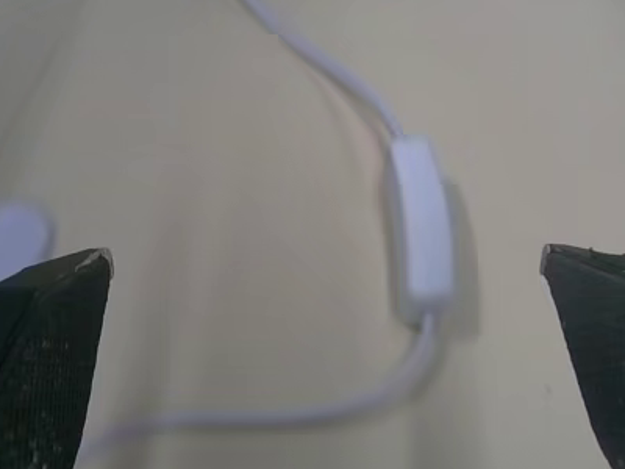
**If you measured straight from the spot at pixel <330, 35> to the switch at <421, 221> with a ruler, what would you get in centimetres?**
About 12.1 cm, straight-line.

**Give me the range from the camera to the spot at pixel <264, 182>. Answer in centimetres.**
The depth is 24.2 cm.

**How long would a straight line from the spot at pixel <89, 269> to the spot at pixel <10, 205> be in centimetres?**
Roughly 18.2 cm.

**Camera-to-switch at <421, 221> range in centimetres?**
It's 20.1 cm away.

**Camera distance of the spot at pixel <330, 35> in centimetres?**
Looks like 28.1 cm.

